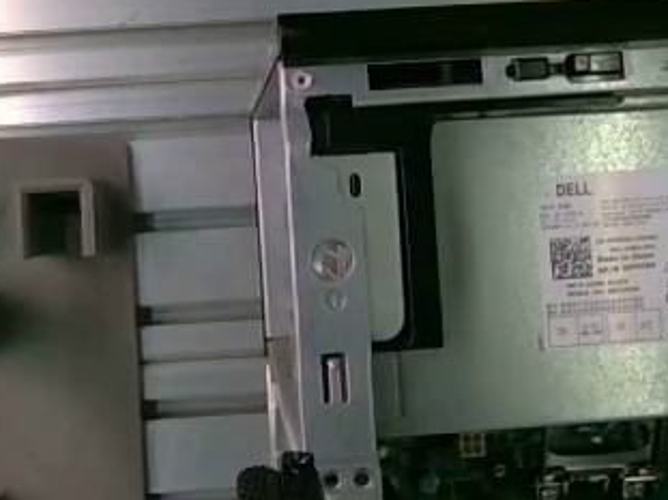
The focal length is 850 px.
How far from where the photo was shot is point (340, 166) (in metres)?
0.20

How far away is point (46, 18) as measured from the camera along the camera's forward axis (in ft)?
1.14

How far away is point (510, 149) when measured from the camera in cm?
21.2

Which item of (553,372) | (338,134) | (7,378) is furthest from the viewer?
(7,378)

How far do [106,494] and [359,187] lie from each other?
0.733 ft

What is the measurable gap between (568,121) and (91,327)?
221mm

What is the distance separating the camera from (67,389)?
35.3 cm

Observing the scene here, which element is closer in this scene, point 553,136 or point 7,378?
point 553,136

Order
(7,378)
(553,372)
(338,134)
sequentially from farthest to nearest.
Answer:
(7,378)
(553,372)
(338,134)

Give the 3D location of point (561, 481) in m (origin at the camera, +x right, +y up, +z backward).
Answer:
(0.091, -0.093, -0.365)

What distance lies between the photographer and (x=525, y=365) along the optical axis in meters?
0.22

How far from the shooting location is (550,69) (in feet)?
0.67

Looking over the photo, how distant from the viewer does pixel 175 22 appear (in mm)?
354

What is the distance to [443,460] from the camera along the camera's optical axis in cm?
36.0

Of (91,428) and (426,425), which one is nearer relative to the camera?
(426,425)

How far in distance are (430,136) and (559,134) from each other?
0.04m

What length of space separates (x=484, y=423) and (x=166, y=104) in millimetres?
204

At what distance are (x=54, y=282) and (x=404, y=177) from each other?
20.4cm

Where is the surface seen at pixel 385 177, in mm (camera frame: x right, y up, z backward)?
(11, 17, -197)

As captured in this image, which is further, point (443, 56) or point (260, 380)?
point (260, 380)

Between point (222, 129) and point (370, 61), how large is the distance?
0.17 meters

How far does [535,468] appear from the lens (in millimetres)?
365

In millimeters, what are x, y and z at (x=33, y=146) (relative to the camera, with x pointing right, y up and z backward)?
(-127, 43, -345)
